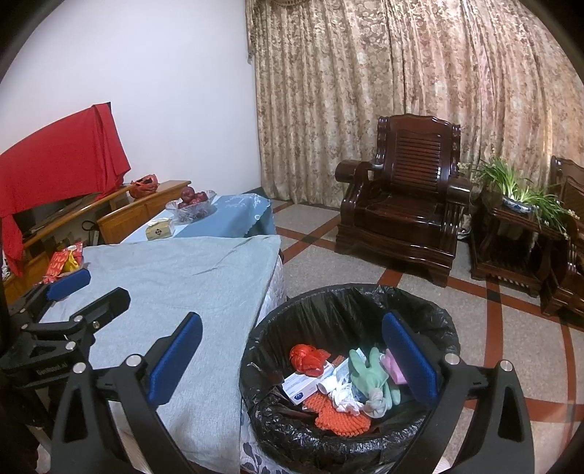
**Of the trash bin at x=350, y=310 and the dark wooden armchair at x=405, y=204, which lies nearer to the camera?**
trash bin

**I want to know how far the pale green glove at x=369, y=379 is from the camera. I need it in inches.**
12.5

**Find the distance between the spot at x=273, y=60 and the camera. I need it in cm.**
193.1

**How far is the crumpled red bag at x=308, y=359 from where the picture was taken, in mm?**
373

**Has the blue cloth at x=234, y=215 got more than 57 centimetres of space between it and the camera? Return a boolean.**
true

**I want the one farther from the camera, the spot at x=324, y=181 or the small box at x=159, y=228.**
spot at x=324, y=181

